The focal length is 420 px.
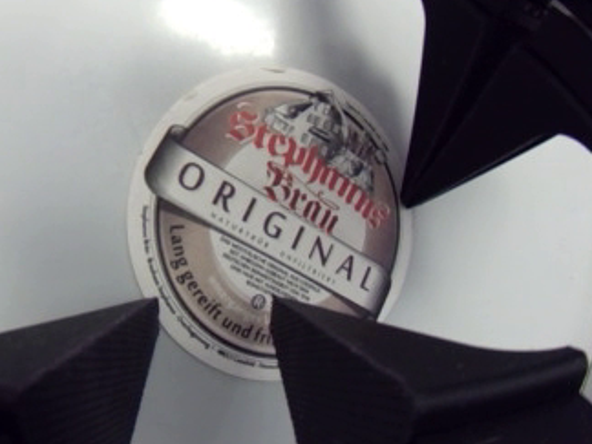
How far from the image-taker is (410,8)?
0.543 ft

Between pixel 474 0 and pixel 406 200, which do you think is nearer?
pixel 474 0

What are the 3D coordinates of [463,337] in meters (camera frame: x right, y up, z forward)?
(0.075, -0.050, 0.168)

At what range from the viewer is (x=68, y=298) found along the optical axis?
9.9 centimetres

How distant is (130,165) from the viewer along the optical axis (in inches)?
4.28

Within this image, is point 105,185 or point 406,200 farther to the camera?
point 406,200

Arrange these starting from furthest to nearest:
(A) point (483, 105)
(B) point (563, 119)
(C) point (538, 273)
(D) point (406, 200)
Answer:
(C) point (538, 273)
(D) point (406, 200)
(A) point (483, 105)
(B) point (563, 119)

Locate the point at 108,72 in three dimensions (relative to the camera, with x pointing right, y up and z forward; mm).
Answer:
(-53, 44, 106)

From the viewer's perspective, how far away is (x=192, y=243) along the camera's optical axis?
11.6cm

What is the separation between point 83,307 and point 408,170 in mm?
109

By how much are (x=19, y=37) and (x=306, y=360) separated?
117mm

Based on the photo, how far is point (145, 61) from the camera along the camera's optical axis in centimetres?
11.2

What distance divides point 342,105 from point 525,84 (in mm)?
71

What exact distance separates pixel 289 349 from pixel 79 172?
73 mm

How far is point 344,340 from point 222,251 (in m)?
0.063

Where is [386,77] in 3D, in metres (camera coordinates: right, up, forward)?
(0.037, 0.055, 0.154)

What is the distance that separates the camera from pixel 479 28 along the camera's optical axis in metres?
0.090

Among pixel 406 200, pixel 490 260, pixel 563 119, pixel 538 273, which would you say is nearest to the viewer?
pixel 563 119

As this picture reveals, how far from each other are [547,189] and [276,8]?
18.0cm

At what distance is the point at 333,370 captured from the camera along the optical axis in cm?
6.5

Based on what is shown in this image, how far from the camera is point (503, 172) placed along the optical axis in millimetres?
187

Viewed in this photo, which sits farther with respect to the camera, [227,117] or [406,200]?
[406,200]

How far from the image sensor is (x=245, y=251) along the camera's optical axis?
0.123 meters
